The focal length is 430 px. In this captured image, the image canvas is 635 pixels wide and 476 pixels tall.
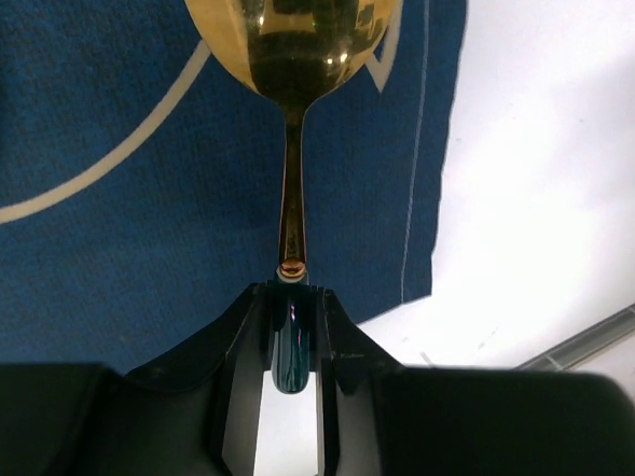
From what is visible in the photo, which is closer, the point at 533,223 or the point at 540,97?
the point at 540,97

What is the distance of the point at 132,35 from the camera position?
4.61 inches

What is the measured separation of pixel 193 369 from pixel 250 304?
0.05 metres

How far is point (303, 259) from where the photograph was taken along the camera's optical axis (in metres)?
0.12

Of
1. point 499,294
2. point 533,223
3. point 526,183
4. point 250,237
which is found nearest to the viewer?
point 250,237

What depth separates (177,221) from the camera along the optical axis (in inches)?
6.03

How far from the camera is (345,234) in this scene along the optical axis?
191 millimetres

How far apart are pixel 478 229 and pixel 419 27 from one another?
122 millimetres

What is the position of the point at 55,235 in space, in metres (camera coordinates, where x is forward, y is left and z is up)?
(0.137, 0.087, 0.001)

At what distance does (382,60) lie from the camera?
6.05 inches

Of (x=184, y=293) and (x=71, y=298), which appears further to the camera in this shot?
(x=184, y=293)

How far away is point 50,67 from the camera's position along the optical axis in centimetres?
11.3

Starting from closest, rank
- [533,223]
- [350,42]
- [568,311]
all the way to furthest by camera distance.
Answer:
[350,42] < [533,223] < [568,311]

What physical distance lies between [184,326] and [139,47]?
0.366ft

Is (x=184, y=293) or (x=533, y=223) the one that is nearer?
(x=184, y=293)

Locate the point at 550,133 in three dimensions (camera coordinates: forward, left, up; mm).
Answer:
(218, -118, 53)

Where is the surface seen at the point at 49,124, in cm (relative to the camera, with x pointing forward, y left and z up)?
(12.0, 7.7, 3.3)

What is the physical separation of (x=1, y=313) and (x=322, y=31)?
14.1cm

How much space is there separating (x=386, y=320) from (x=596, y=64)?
16.6 centimetres

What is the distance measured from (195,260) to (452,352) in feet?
0.71

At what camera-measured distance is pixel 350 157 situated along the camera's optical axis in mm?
170

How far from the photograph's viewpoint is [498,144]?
206 millimetres

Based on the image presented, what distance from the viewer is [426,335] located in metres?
0.28
